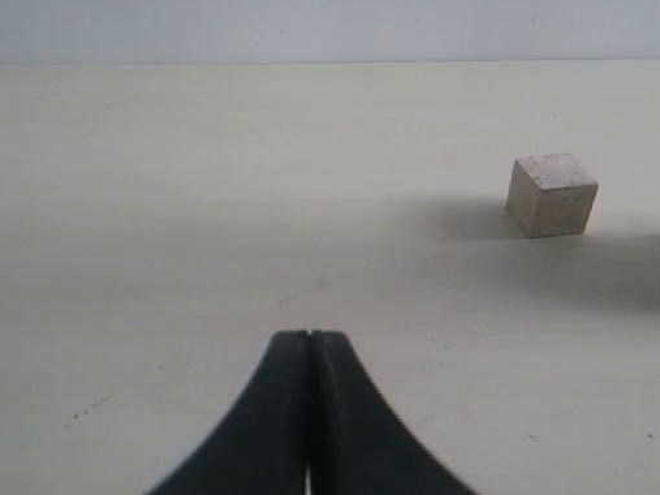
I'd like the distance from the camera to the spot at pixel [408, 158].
About 0.512 m.
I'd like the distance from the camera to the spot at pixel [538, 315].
About 0.378 m.
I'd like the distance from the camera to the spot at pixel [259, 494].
About 0.069 m.
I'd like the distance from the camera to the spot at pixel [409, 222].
About 0.446 m.
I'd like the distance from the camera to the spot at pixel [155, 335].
About 0.362 m.
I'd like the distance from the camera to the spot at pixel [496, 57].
About 0.664 m.
